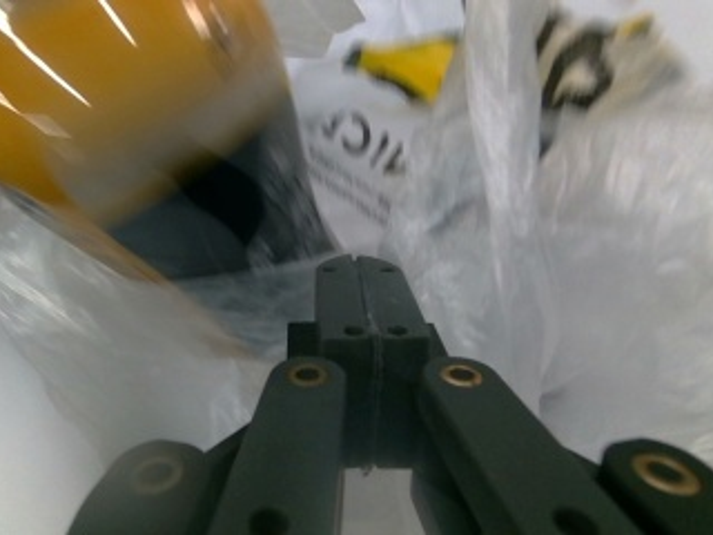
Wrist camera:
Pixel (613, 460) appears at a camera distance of 5.8 centimeters.
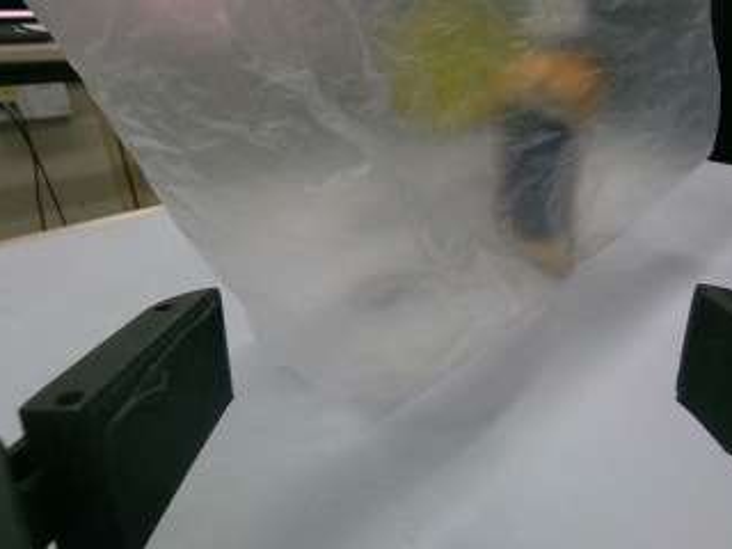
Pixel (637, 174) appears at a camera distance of 31.7 centimeters.
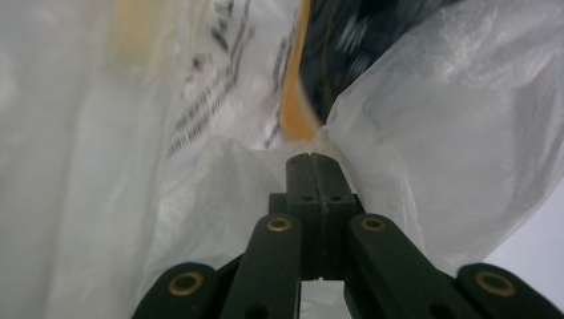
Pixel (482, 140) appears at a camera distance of 16.9 centimeters.
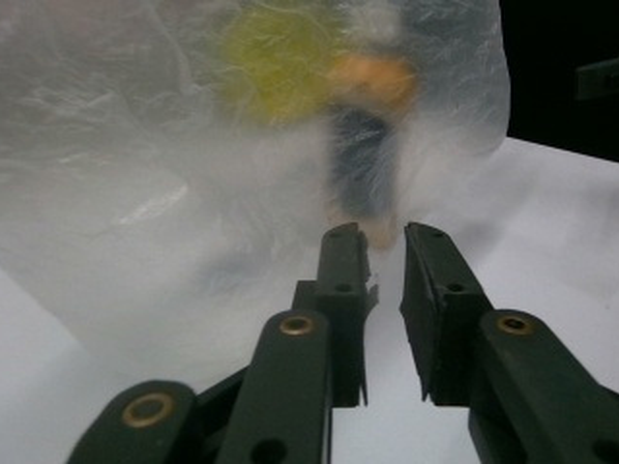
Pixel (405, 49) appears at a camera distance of 27.1 centimeters.
